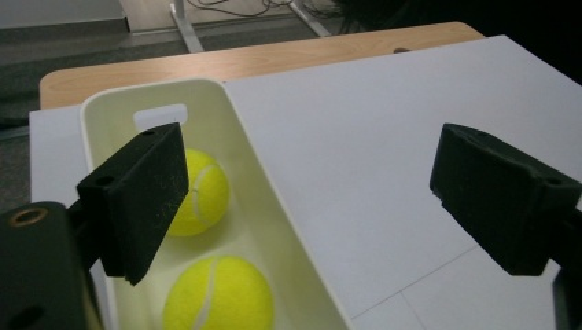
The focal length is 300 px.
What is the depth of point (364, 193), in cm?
30.4
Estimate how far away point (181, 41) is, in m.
1.637
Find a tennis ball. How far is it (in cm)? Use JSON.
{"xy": [218, 299], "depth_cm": 17.2}
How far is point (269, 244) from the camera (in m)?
0.213
